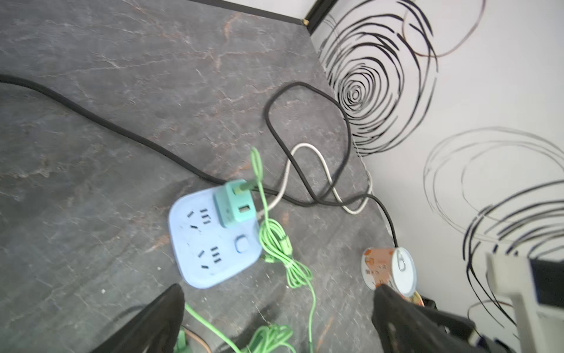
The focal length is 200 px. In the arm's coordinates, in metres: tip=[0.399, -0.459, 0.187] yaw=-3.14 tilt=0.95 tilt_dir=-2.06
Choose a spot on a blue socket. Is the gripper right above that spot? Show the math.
Blue socket: at (207, 256)
Where the gripper would land: (205, 269)
Offset right in the image ≈ 0.001 m
Offset up in the image ≈ 0.012 m
Image right, in the arm's axes = (cos(yaw), sin(yaw)) = (cos(-3.14), sin(-3.14)) = (-1.000, -0.002)
Image up, in the arm's axes = (-sin(yaw), cos(yaw)) = (0.002, -1.000)
Move = offset right × image right + offset up × image up = 0.001 × (-1.000, -0.002) + 0.012 × (0.002, -1.000) = (-0.001, -0.012) m
Target = tip + move = (0.399, -0.459) + (-0.001, -0.012) = (0.398, -0.471) m
Distance to move = √((-0.001)² + (-0.012)²) = 0.012 m
Lined up (within 0.02 m)? 0.012 < 0.02, so yes
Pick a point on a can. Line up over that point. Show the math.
Can: at (387, 272)
Where the gripper would land: (205, 269)
Offset right in the image ≈ 0.298 m
Offset up in the image ≈ -0.016 m
Image right, in the arm's axes = (cos(yaw), sin(yaw)) = (cos(-3.14), sin(-3.14)) = (-1.000, -0.002)
Image up, in the arm's axes = (-sin(yaw), cos(yaw)) = (0.002, -1.000)
Move = offset right × image right + offset up × image up = 0.298 × (-1.000, -0.002) + (-0.016) × (0.002, -1.000) = (-0.298, 0.015) m
Target = tip + move = (0.399, -0.459) + (-0.298, 0.015) = (0.101, -0.444) m
Distance to move = √((-0.298)² + 0.015²) = 0.298 m
Lined up already (within 0.02 m)? 0.298 ≥ 0.02, so no
